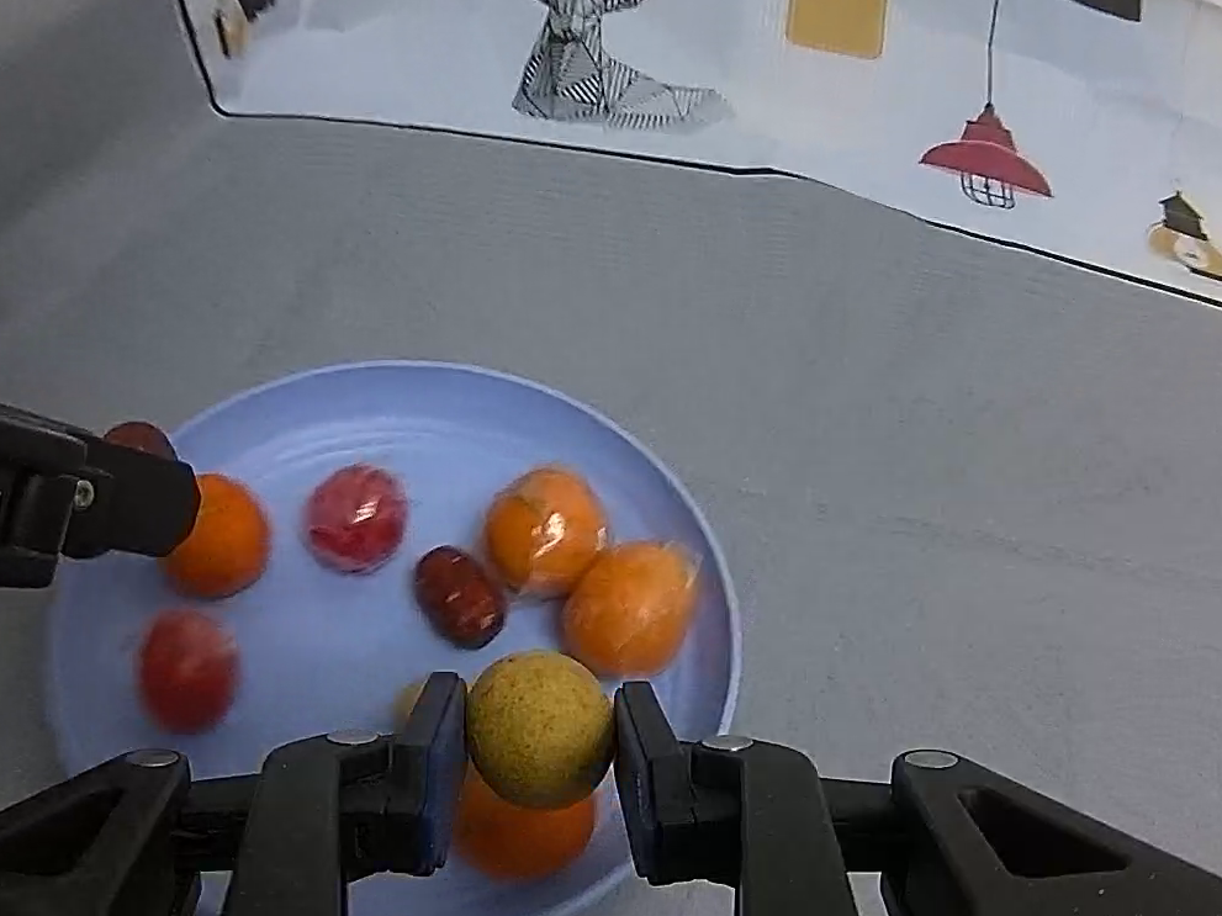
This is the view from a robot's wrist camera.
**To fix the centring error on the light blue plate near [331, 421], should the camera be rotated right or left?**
left

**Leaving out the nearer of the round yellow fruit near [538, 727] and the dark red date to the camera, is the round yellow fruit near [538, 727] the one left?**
no

